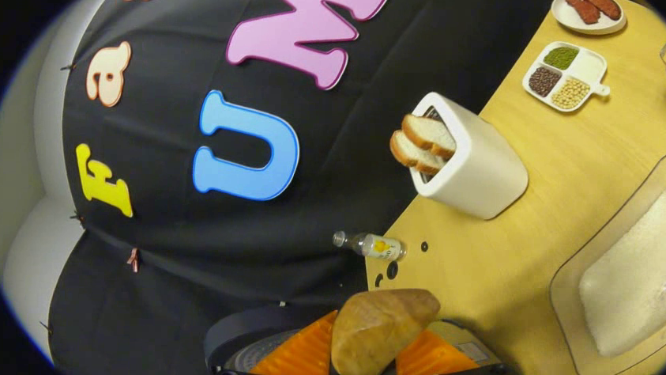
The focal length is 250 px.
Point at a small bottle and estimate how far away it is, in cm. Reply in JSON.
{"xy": [373, 246], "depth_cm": 60.5}
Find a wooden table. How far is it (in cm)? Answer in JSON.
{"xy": [524, 241], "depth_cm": 34.0}
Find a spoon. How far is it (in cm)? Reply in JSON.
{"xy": [380, 332], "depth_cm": 8.2}
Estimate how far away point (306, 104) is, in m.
0.572
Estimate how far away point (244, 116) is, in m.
0.576
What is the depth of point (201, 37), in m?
0.424
